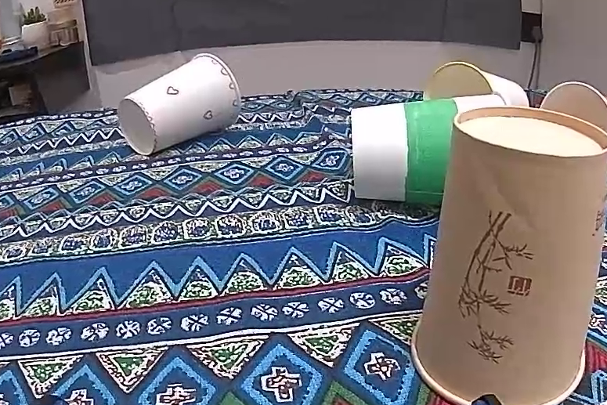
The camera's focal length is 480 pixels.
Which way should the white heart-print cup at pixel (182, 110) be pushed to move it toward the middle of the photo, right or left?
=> right
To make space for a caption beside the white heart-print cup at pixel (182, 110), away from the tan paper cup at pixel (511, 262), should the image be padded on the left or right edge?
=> left
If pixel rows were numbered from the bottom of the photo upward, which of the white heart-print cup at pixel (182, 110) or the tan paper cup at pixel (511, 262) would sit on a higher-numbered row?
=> the white heart-print cup
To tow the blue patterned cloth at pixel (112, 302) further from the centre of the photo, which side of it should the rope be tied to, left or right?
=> left
